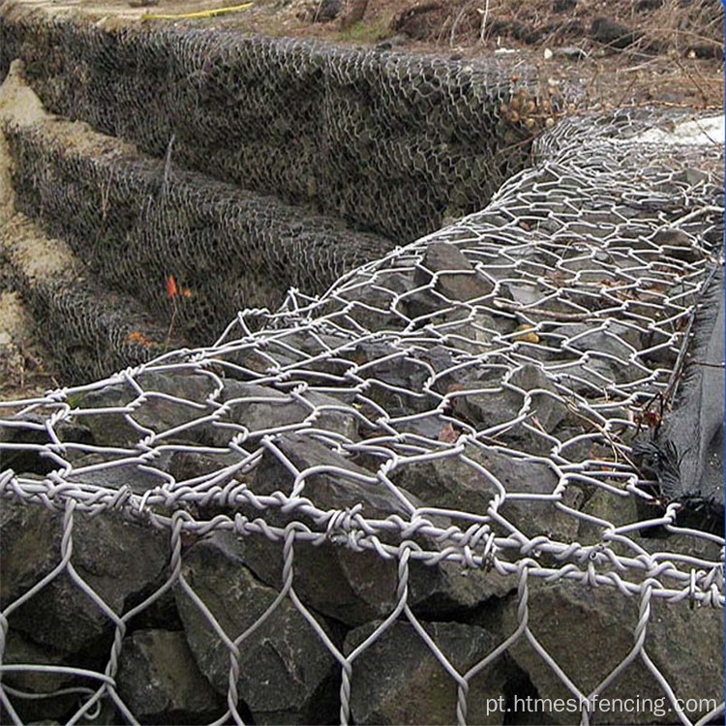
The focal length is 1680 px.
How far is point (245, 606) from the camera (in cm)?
119.6
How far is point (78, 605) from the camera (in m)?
1.19
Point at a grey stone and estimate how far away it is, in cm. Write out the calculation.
Location: (350, 567)
Edges: (256, 484), (461, 610)
Apparent span = √((461 − 256)² + (610 − 484)²) = 241 px
True span ≈ 17.0 cm
Distance from the camera = focal length × true span ÷ apparent span = 1680 × 17.0 ÷ 241 = 118.5 cm
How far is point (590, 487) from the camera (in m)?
1.38
